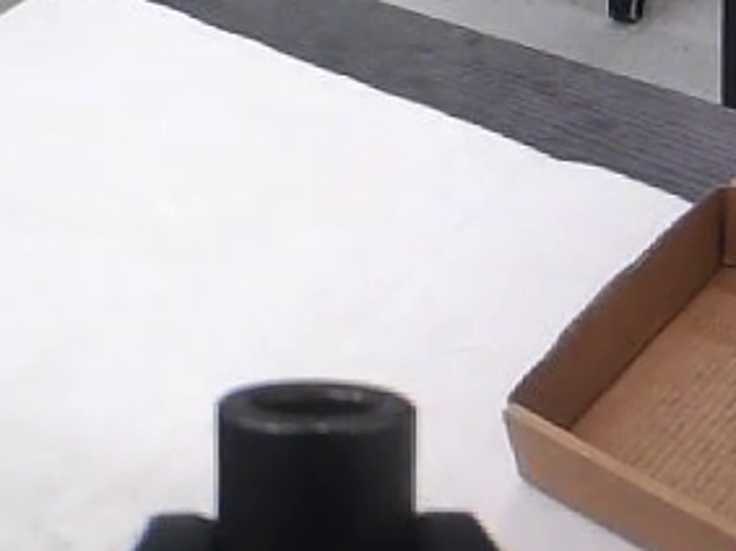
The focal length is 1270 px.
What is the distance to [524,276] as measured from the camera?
0.566 m

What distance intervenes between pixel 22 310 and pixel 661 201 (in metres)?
0.305

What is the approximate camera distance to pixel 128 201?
660 millimetres

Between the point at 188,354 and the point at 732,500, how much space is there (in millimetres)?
238

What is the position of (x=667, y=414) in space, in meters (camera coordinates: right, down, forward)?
(0.113, 0.053, 0.492)

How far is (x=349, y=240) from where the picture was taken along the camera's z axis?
0.605 metres

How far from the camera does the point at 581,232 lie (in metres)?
0.582

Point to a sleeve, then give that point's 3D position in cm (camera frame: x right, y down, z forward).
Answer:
(313, 549), at (-0.4, 2.2, 10.4)

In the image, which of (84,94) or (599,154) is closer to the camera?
(599,154)

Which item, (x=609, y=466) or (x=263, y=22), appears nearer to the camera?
(x=609, y=466)

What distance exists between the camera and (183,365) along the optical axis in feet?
1.841

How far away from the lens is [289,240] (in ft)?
2.012

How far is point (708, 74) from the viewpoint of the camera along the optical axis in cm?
186.3

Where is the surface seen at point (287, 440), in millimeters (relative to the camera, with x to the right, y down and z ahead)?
(-7, 13, 103)

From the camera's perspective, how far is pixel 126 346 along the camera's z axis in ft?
1.891

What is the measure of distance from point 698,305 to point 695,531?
0.134m

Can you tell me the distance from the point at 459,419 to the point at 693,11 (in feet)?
5.315

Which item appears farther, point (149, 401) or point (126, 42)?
point (126, 42)
